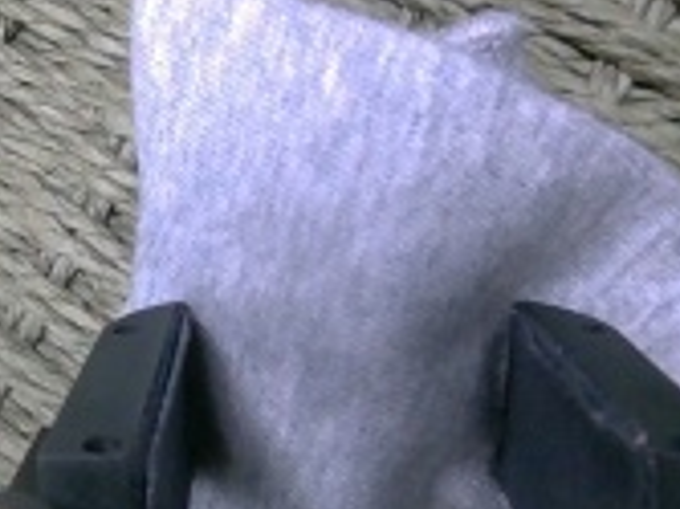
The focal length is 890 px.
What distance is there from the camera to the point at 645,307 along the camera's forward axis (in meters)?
0.093

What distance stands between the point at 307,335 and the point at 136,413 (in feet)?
0.080

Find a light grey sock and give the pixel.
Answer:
[388, 201]

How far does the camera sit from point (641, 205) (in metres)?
0.093

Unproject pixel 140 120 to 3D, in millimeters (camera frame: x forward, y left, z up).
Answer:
(106, 24, 16)

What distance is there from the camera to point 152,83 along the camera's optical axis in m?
0.101

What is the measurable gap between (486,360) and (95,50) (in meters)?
0.073

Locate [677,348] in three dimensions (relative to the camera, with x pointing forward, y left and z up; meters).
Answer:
(0.091, -0.034, -0.010)

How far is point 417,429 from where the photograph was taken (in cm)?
9.2

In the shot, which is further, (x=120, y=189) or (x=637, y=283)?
(x=120, y=189)

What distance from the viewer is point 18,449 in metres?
0.121

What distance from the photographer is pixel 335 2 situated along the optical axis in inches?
4.86

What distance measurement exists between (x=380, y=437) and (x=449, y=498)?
11mm

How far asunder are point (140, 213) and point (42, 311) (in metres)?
0.027

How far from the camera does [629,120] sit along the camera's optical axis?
11.6 centimetres

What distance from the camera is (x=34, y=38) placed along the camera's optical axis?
0.130 meters
